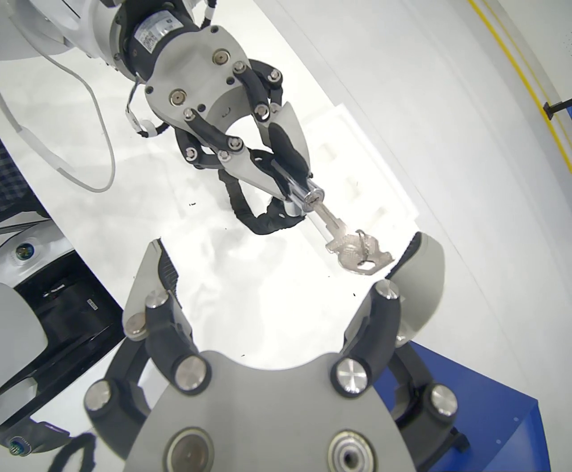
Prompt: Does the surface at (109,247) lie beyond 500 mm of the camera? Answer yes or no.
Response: no

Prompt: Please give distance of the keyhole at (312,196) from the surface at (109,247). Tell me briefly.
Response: 406 mm

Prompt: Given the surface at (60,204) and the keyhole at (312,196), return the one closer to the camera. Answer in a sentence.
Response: That would be the keyhole at (312,196).

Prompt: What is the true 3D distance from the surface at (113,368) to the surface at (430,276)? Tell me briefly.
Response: 126 mm

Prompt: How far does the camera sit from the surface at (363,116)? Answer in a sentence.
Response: The camera is 1259 mm from the surface at (363,116).

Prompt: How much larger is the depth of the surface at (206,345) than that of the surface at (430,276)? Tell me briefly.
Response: Looks like 317 mm.

